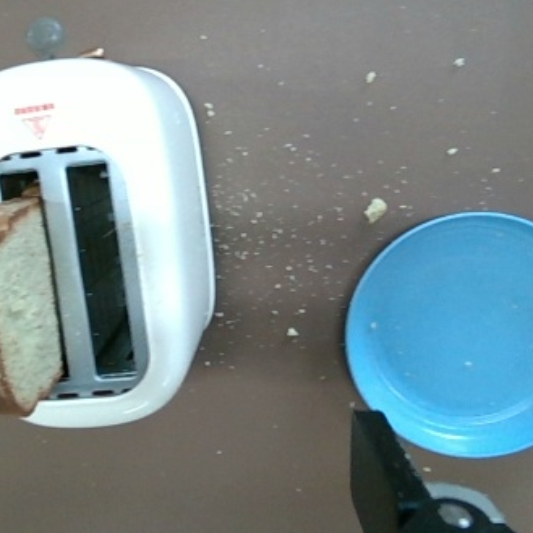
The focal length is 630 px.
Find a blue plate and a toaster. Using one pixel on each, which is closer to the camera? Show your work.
Blue plate: pixel (478, 318), depth ≈ 50.1 cm
Toaster: pixel (99, 132), depth ≈ 35.4 cm
Comparison: 35.4 < 50.1
Answer: toaster
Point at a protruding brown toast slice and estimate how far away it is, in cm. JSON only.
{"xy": [5, 285], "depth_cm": 31.6}
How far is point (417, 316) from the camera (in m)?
0.51
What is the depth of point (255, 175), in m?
0.51
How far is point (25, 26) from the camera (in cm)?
51.3
